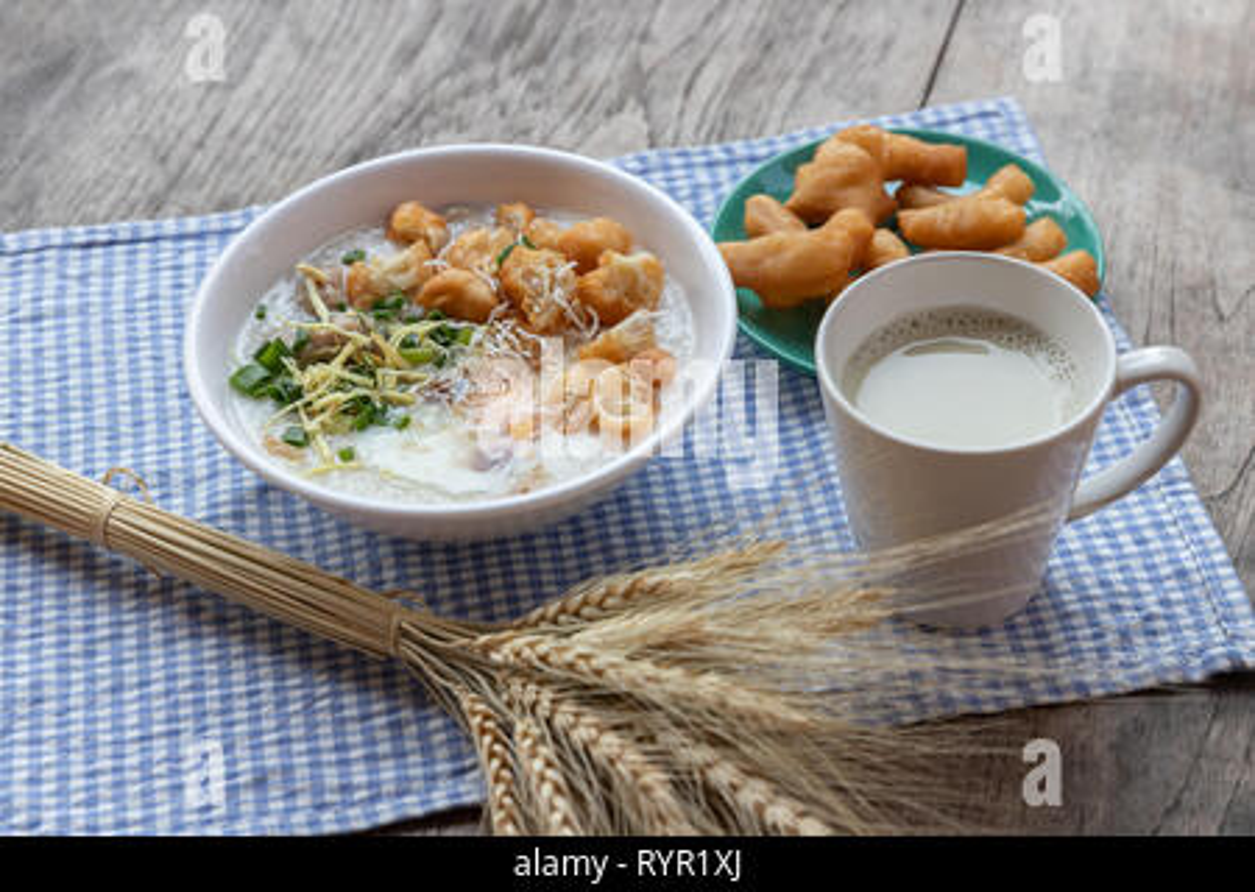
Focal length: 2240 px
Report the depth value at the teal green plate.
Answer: about 755mm
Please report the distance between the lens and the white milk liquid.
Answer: about 658mm
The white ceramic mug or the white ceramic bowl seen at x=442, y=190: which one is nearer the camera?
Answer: the white ceramic mug
